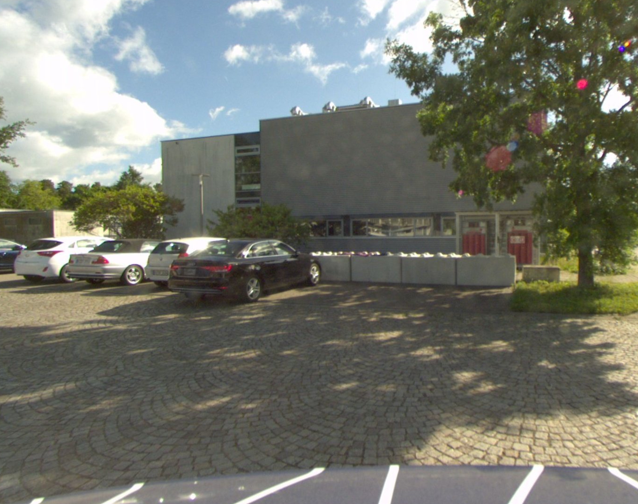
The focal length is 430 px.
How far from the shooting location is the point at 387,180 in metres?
23.4

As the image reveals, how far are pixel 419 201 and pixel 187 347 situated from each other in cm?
1827

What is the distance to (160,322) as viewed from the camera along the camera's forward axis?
9.18 metres

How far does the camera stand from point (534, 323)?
722 centimetres

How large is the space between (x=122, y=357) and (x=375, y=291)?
22.3 ft

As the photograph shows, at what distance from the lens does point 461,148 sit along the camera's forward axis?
341 inches

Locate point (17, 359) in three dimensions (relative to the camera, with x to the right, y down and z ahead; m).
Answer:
(-4.19, 1.56, 7.05)

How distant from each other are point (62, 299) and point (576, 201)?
42.9ft

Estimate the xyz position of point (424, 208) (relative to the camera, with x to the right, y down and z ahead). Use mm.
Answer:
(6126, -2477, 23339)

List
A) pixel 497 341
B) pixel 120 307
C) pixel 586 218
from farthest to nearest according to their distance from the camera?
pixel 120 307, pixel 586 218, pixel 497 341

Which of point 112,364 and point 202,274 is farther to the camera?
point 202,274

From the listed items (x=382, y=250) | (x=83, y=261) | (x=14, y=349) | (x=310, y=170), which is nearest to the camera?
(x=14, y=349)

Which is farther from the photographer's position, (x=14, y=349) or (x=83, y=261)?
(x=83, y=261)

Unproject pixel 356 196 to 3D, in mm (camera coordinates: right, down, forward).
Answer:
(2394, -3269, 24879)

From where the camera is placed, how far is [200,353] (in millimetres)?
6659

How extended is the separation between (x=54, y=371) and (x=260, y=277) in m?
4.60

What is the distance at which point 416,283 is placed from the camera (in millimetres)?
12483

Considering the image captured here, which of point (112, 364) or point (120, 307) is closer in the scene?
point (112, 364)

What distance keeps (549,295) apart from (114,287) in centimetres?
1261

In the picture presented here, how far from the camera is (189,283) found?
9595 mm

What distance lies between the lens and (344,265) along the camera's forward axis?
43.6 ft

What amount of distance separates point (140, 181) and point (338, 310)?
241 ft

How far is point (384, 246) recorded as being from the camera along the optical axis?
2418cm
